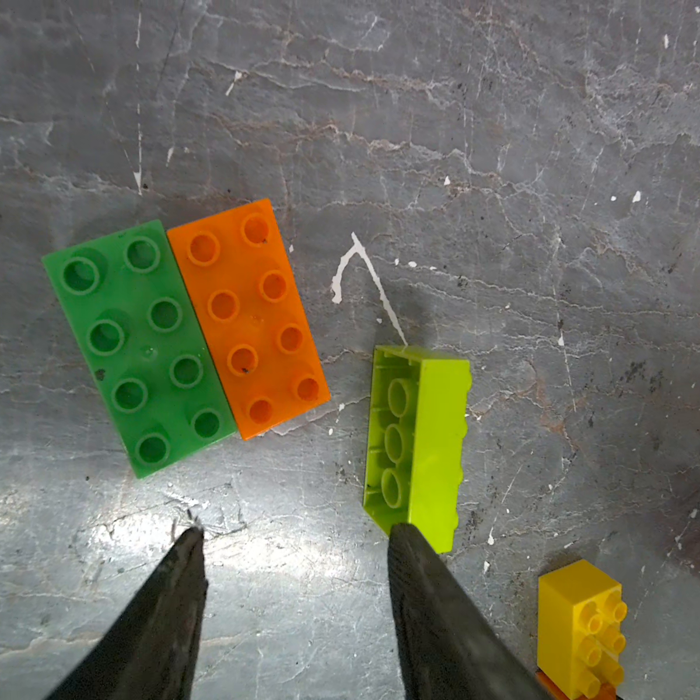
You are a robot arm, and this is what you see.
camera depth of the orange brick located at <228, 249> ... 11.5 cm
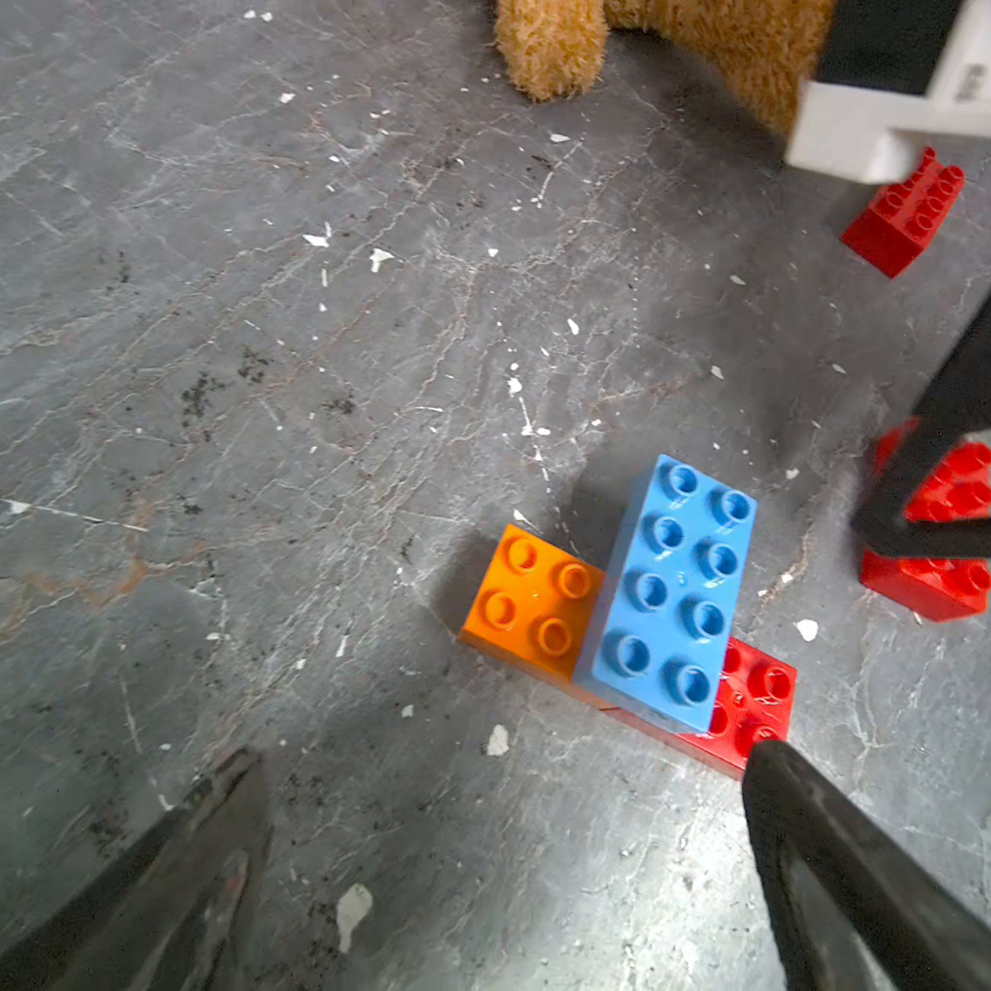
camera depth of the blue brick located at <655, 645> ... 14.2 cm
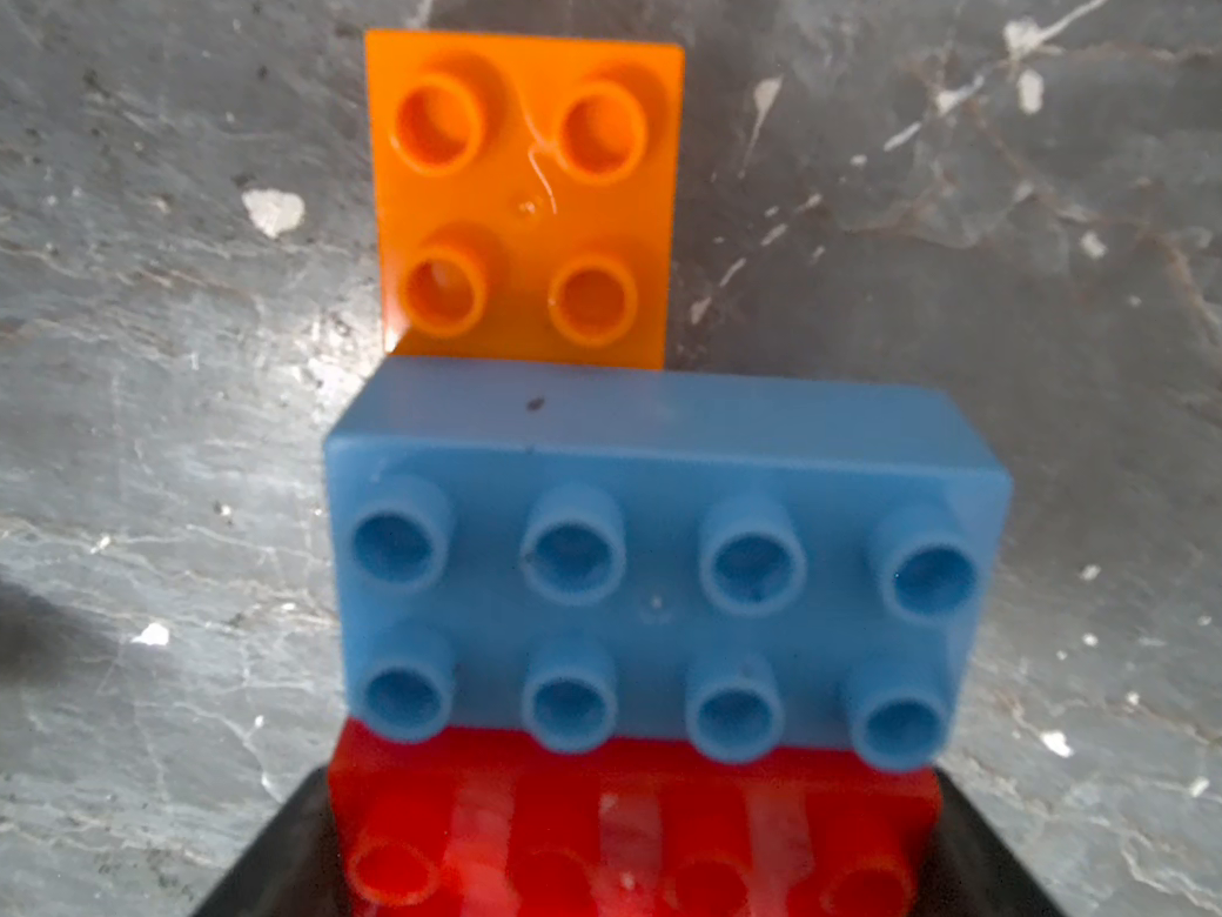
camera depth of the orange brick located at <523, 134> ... 8.0 cm
